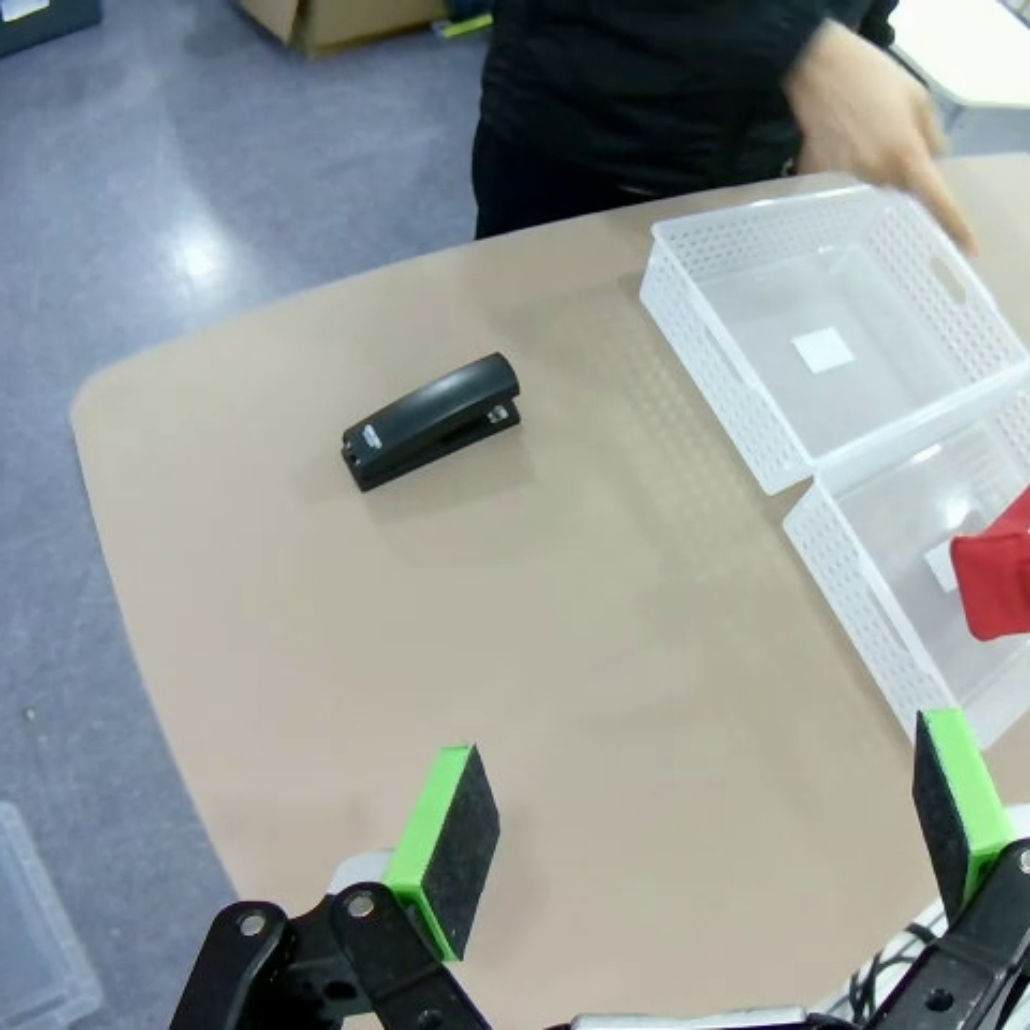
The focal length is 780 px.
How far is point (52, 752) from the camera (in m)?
1.050
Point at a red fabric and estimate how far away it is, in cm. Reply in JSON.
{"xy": [1001, 580], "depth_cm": 45.9}
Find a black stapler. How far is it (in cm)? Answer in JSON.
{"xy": [466, 406], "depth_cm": 46.8}
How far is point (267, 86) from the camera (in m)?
1.764
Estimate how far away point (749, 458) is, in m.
0.564
